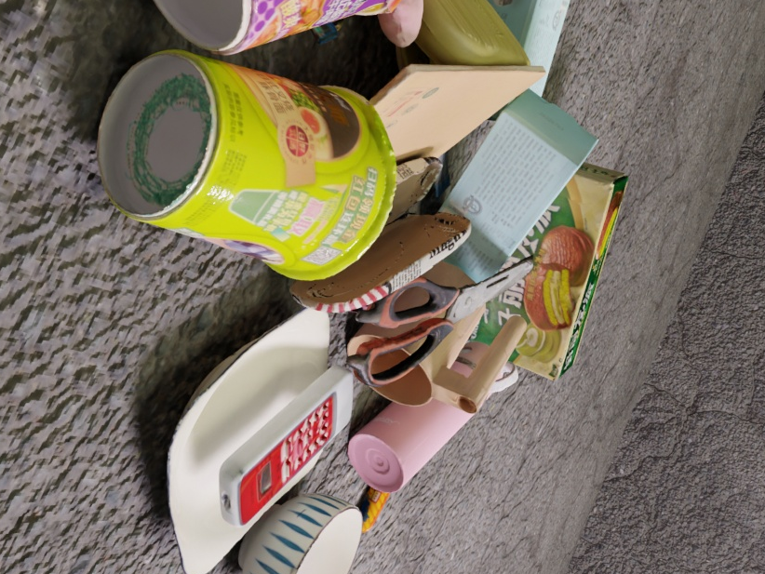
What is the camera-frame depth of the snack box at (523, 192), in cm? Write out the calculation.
Edge pixels: (562, 110), (447, 262)
Physical size across the view ≈ 16.2 cm
Size in the image = √((562 - 447)² + (262 - 110)²) = 191 px
Focal length ≈ 850 px
Distance = focal length × physical size / size in the image = 850 × 16.2 / 191 = 72.1 cm
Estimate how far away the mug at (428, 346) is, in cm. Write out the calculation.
Edge pixels: (352, 337), (523, 336)
Physical size across the view ≈ 14.6 cm
Size in the image = √((523 - 352)² + (337 - 336)²) = 171 px
Distance = focal length × physical size / size in the image = 850 × 14.6 / 171 = 72.6 cm
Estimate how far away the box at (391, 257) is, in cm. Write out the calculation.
Edge pixels: (310, 307), (460, 216)
Physical size across the view ≈ 12.5 cm
Size in the image = √((460 - 310)² + (307 - 216)²) = 175 px
Distance = focal length × physical size / size in the image = 850 × 12.5 / 175 = 60.7 cm
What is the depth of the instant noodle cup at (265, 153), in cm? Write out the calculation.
Edge pixels: (104, 105), (390, 213)
Physical size across the view ≈ 15.5 cm
Size in the image = √((390 - 104)² + (213 - 105)²) = 306 px
Distance = focal length × physical size / size in the image = 850 × 15.5 / 306 = 43.1 cm
